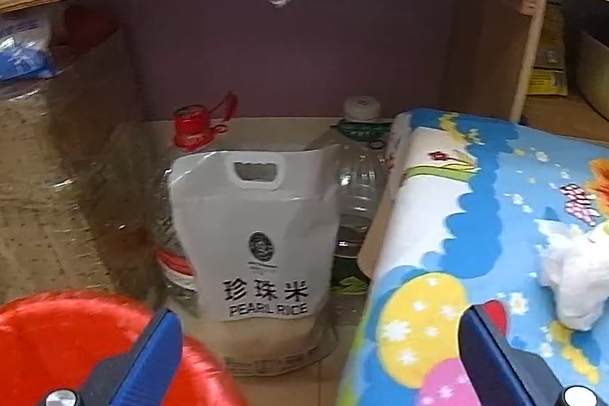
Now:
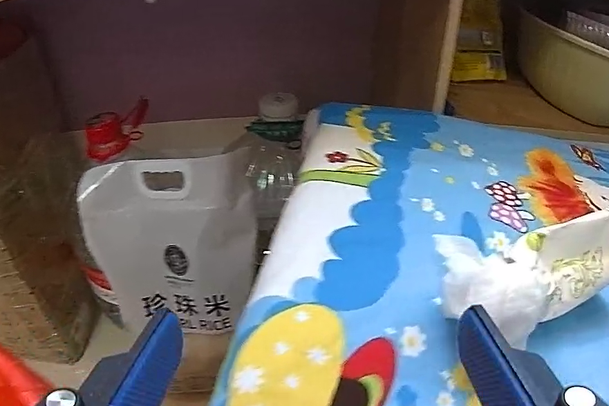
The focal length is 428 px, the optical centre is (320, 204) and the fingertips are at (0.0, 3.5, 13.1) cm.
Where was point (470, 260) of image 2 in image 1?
[564, 238]
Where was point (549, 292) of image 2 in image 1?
out of view
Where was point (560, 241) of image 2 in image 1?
out of view
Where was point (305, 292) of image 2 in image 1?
[431, 263]
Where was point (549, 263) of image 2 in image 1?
out of view
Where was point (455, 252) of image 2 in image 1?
[552, 232]
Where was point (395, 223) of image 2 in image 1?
[494, 212]
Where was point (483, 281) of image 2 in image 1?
[575, 254]
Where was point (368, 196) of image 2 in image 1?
[470, 189]
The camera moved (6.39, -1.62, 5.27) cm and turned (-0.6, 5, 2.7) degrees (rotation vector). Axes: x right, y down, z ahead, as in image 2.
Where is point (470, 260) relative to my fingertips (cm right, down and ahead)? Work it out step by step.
In image 1: (564, 238)
Lens distortion: too large to triangulate
Depth ≈ 21.4 cm
Right of the camera ≈ 7.9 cm
Down from the camera ≈ 3.0 cm
From the fingertips = (right, down, depth) - fingertips = (7.9, 3.0, 21.4) - (0.0, 3.5, 13.1) = (7.9, -0.5, 8.3) cm
Between the fingers? no
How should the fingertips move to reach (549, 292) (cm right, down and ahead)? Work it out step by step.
In image 1: out of view, so can't triangulate
Depth ≈ 21.4 cm
Right of the camera ≈ 13.0 cm
Down from the camera ≈ 5.0 cm
From the fingertips = (right, down, depth) - fingertips = (13.0, 5.0, 21.4) - (0.0, 3.5, 13.1) = (13.0, 1.5, 8.3) cm
Between the fingers? no
